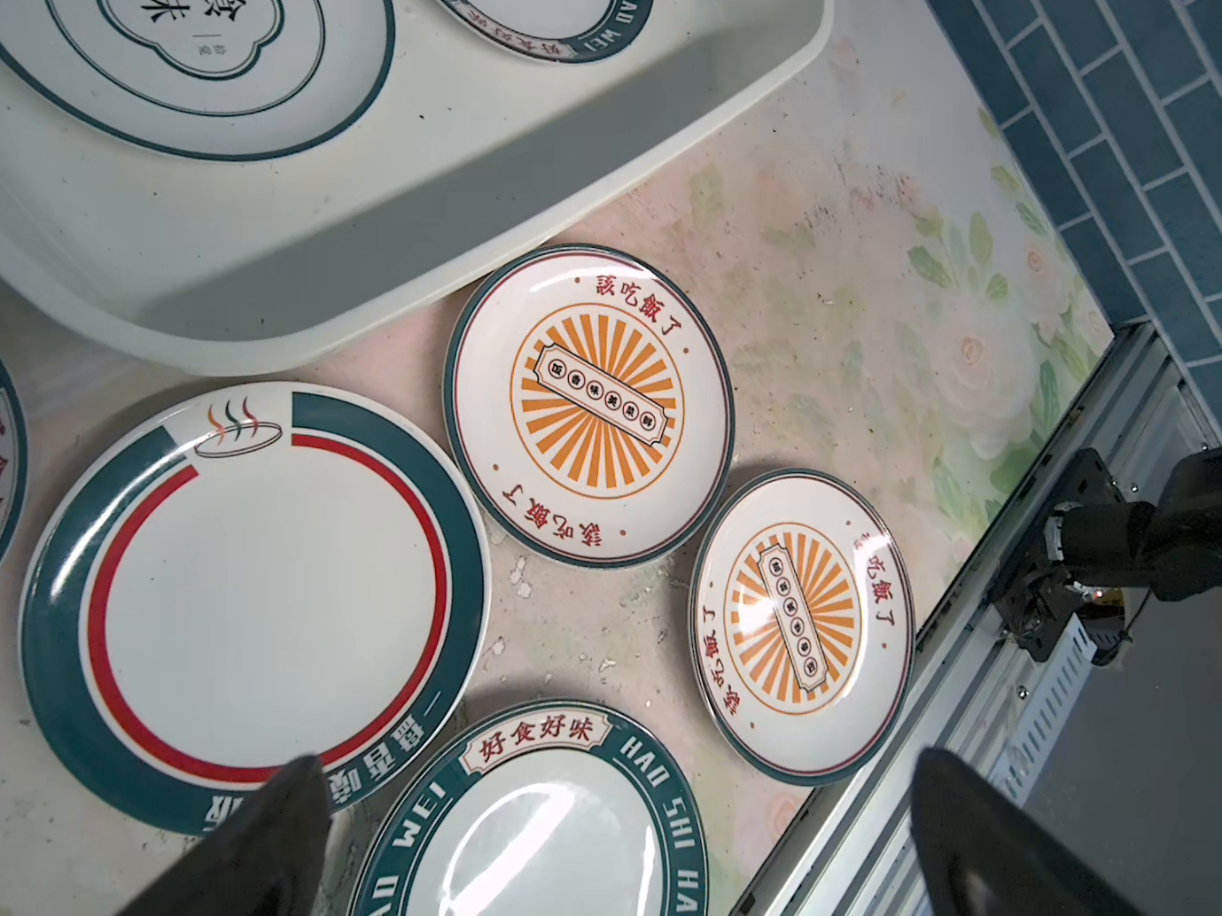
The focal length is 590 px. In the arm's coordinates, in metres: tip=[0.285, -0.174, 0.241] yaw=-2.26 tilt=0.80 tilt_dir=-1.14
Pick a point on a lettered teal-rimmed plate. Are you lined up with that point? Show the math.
Lettered teal-rimmed plate: at (548, 818)
Spot straight below the gripper: (424, 649)
Error right in the image ≈ 0.068 m
Error up in the image ≈ -0.080 m
Image right, in the arm's axes = (cos(yaw), sin(yaw)) = (cos(-2.26), sin(-2.26)) = (-0.636, -0.772)
Image up, in the arm's axes = (-sin(yaw), cos(yaw)) = (0.772, -0.636)
Move = error right × image right + error up × image up = 0.068 × (-0.636, -0.772) + (-0.080) × (0.772, -0.636) = (-0.105, -0.002) m
New position = tip + move = (0.285, -0.174) + (-0.105, -0.002) = (0.180, -0.176) m
Length of the move = √((-0.105)² + (-0.002)²) = 0.105 m
Lined up (within 0.02 m)? 0.105 ≥ 0.02, so no
